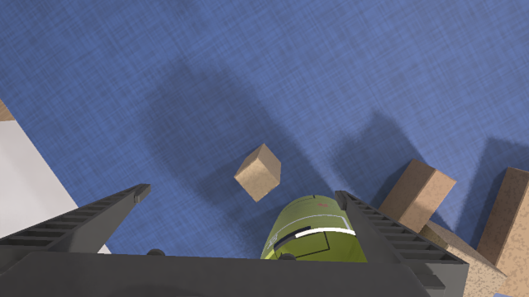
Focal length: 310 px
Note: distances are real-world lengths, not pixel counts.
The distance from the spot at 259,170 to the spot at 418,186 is 11.4 cm.
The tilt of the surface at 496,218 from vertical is 0 degrees.
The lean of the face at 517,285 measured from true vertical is 90 degrees.
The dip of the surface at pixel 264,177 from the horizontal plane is 0 degrees.
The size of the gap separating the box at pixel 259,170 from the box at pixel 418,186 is 8.8 cm.
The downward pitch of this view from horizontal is 80 degrees.
